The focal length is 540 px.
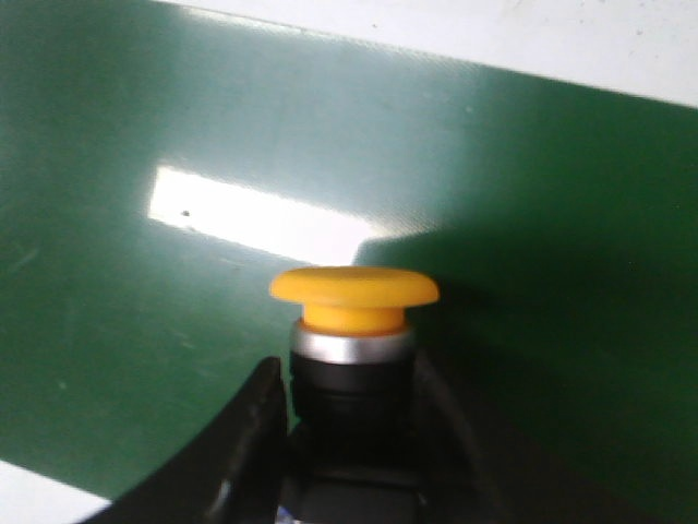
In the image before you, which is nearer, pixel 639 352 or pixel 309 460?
pixel 309 460

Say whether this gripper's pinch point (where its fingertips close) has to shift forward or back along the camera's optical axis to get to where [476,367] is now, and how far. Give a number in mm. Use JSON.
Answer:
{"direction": "forward", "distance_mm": 28}

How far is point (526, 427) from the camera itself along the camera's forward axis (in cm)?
14.2

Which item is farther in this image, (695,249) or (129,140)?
(129,140)

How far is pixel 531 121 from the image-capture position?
0.14 meters

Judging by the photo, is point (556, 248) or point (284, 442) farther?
point (556, 248)

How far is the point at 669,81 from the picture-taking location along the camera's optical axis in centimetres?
13.9

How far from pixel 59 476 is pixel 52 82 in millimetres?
118

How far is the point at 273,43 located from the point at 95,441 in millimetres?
127

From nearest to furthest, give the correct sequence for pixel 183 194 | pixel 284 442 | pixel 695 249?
pixel 284 442, pixel 695 249, pixel 183 194

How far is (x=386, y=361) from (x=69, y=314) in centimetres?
10.6

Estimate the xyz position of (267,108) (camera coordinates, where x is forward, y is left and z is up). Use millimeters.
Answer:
(153, 22, 40)

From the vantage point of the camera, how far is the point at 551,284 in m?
0.14

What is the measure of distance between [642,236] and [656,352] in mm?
30

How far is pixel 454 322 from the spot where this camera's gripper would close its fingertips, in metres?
0.04

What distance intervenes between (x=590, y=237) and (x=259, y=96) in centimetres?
9.8

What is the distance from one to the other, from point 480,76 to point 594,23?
0.03 metres

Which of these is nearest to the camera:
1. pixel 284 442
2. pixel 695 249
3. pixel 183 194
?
pixel 284 442

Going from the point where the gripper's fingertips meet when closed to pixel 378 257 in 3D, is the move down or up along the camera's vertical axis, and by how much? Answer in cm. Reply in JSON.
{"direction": "up", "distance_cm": 3.0}

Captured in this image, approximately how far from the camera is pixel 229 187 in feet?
0.51

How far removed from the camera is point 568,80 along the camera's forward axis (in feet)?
0.47

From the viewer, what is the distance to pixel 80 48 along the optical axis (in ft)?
0.53

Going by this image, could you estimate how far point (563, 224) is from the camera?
0.14 metres

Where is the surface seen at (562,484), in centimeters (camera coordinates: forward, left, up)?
(6.8, -2.7, -2.9)

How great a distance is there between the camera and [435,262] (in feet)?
0.48

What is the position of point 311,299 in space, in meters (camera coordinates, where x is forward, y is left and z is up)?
(0.108, 0.007, -0.010)

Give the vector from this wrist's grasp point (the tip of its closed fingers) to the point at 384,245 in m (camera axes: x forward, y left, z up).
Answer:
(0.031, -0.008, 0.033)
